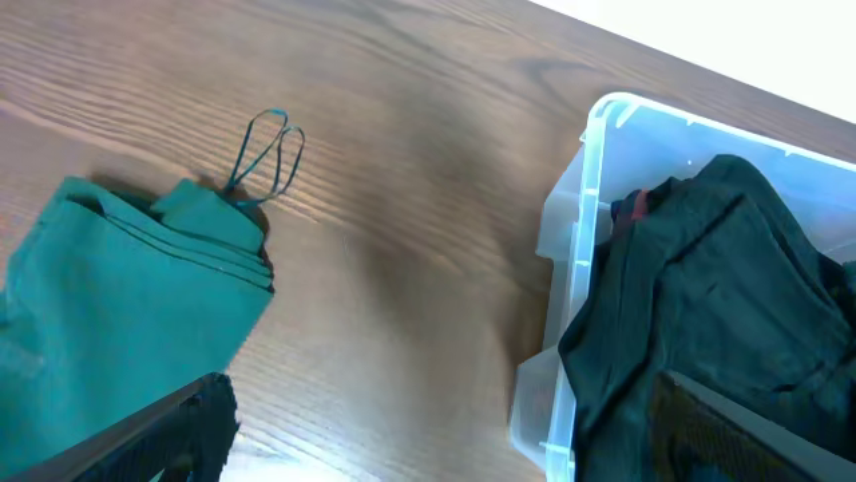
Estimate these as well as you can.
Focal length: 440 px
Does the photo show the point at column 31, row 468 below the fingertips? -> yes
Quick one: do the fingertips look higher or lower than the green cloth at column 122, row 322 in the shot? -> lower
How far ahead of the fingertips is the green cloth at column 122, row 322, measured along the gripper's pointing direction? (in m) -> 0.191 metres
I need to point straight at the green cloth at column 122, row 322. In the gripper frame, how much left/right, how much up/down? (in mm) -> 231 millimetres to the left / 123 millimetres down
